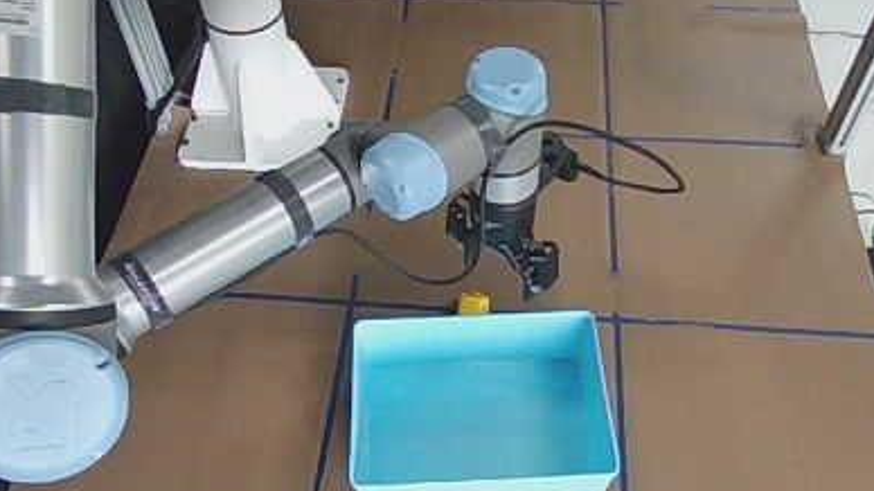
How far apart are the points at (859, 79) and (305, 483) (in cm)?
106.4
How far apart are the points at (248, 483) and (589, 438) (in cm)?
45.3
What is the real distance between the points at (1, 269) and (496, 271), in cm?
80.3
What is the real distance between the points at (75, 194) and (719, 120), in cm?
120.2
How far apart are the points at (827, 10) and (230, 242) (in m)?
1.613
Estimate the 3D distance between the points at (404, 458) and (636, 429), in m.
0.318
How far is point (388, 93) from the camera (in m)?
1.530
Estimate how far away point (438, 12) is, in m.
1.687
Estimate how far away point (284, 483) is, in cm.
108.6
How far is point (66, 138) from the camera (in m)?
0.584
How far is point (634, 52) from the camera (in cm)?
161.3
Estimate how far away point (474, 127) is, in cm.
77.7
